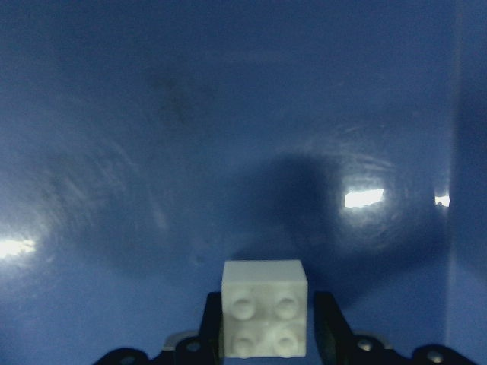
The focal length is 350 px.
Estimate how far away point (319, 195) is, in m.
0.144
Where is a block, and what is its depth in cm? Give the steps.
Pixel: (264, 293)
Endpoints: (223, 309), (306, 308)
Size in pixels = √((306 − 223)² + (309 − 308)²) = 83 px
True size ≈ 3.2 cm
Distance from the camera = focal length × true size ÷ size in pixels = 350 × 3.2 ÷ 83 = 13.5 cm
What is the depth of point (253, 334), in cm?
13.7
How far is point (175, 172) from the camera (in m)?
0.139
